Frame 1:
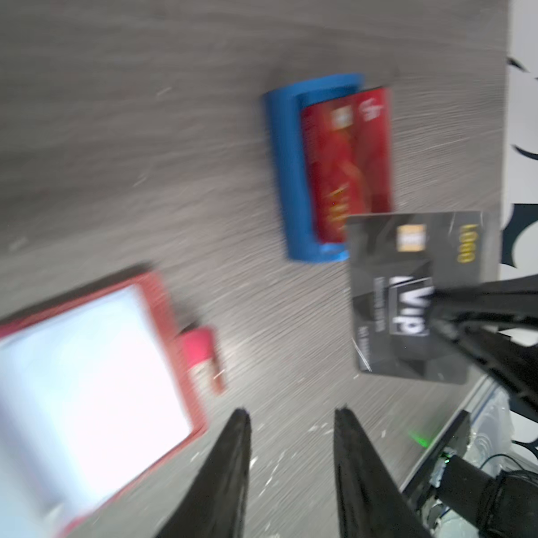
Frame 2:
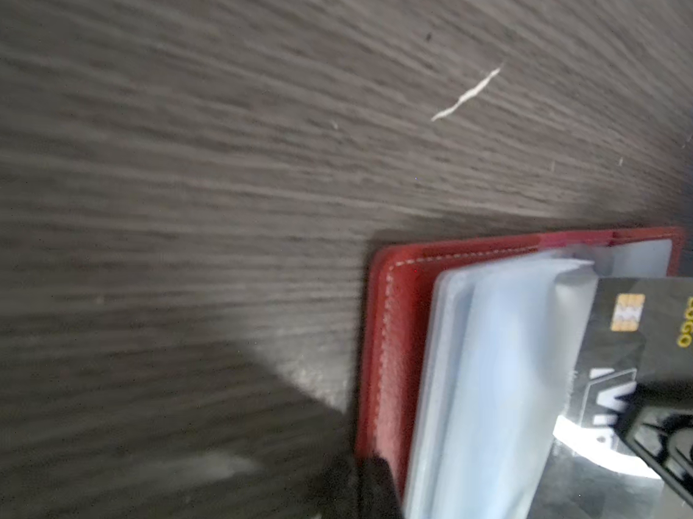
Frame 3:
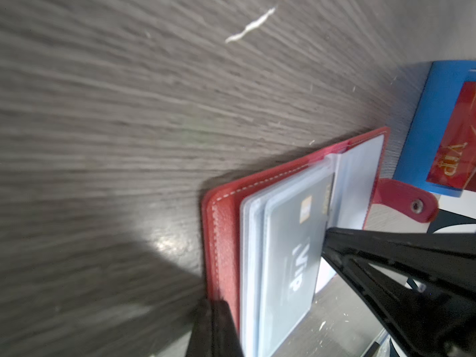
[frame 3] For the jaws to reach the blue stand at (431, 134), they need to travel 198 millimeters right, 40 millimeters up and 133 millimeters forward.
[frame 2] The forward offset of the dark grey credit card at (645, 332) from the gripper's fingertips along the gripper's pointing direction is 38 millimeters.
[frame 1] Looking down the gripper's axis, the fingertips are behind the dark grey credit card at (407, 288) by 43 millimeters.
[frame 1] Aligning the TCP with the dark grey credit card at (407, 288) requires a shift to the right.
